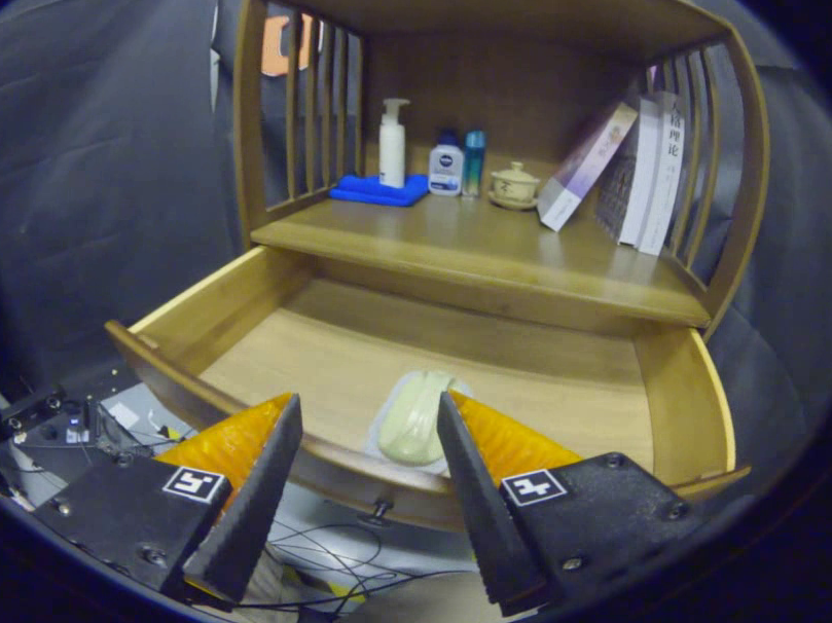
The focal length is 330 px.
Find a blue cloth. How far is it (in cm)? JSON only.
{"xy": [358, 190], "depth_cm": 51.9}
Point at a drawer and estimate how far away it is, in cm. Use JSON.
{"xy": [303, 326], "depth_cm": 38.9}
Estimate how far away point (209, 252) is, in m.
1.126
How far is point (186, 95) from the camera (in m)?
0.851
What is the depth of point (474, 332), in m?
0.380
